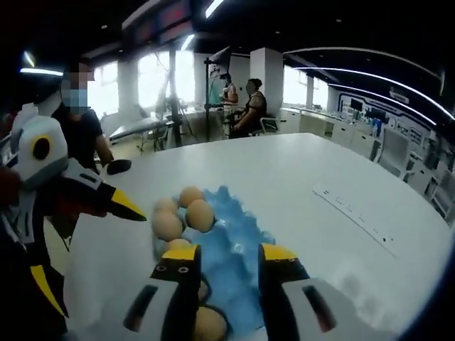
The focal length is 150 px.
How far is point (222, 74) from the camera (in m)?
1.43
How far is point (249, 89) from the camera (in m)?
2.06
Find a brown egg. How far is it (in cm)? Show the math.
Position in the image: (192, 193)
Endpoints: (179, 201), (200, 190)
Size in pixels = √((200 - 179)² + (201 - 190)²) = 24 px
Physical size ≈ 4.0 cm
Depth = focal length · physical size / size in pixels = 150 · 4.0 / 24 = 25.0 cm
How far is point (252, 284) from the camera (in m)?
0.13
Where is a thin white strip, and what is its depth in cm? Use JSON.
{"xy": [310, 67], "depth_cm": 403.4}
